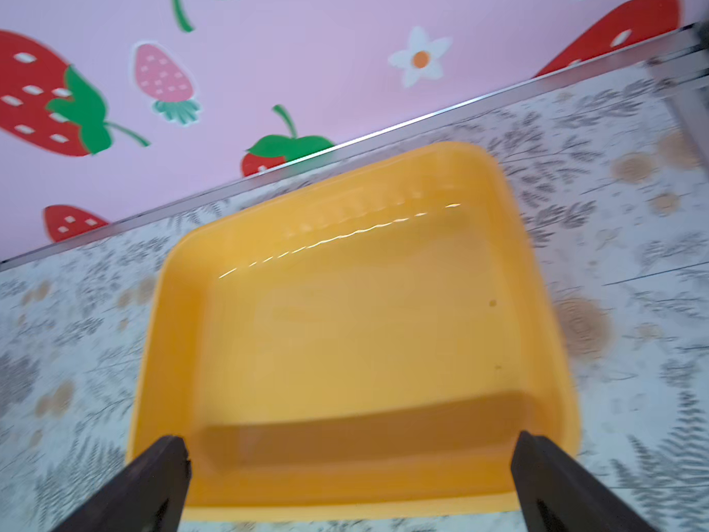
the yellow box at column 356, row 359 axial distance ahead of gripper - 192 mm
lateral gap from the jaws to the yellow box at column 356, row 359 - 5 mm right
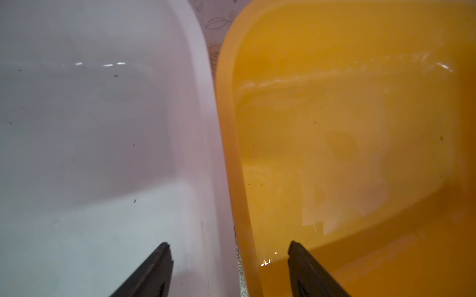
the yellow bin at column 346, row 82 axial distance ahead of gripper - 120 mm
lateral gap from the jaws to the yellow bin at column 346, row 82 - 116 mm right
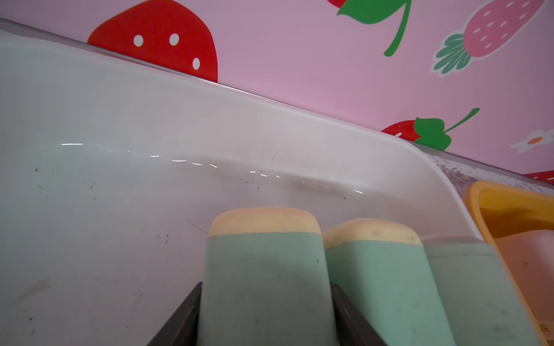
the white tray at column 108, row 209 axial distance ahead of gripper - 57 mm
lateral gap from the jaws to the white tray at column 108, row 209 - 121 mm left
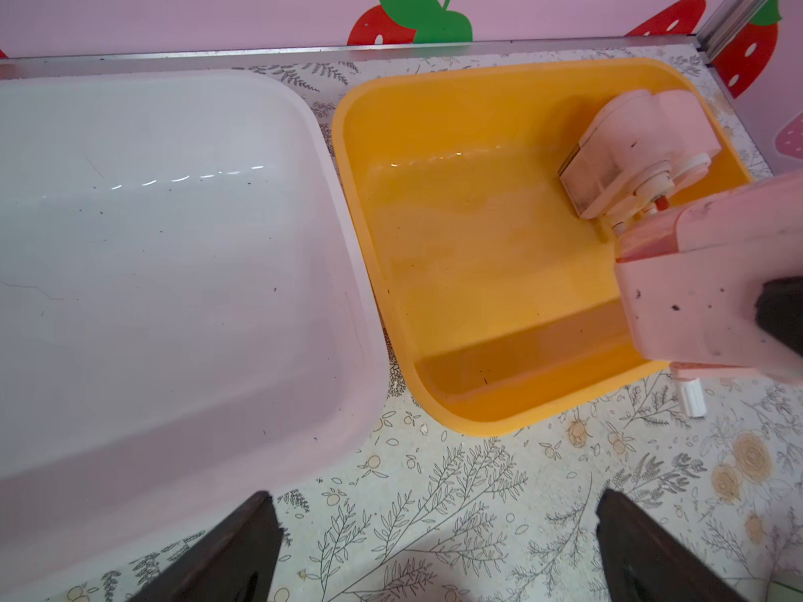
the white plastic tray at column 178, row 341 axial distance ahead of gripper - 135 mm
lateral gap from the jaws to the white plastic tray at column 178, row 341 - 182 mm left
